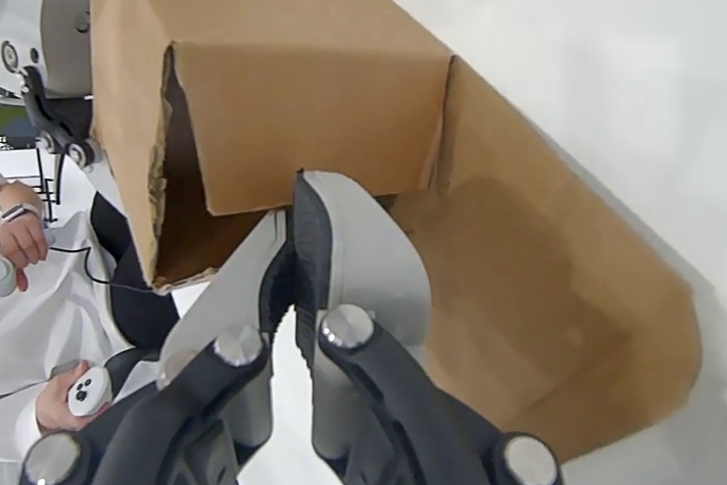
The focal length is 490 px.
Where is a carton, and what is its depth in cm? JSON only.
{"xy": [245, 59], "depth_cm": 10.9}
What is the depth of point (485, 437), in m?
0.076
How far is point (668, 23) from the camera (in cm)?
9.1
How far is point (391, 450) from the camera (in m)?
0.073
